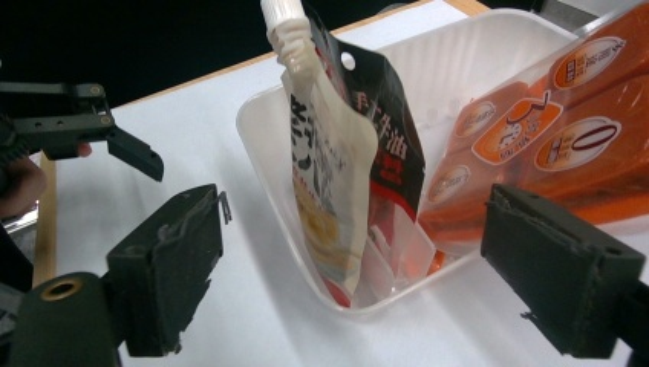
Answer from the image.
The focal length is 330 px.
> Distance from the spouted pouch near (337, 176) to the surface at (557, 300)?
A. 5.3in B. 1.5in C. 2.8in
C
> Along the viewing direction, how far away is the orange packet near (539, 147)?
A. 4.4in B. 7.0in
B
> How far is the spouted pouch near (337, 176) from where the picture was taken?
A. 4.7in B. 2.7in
A
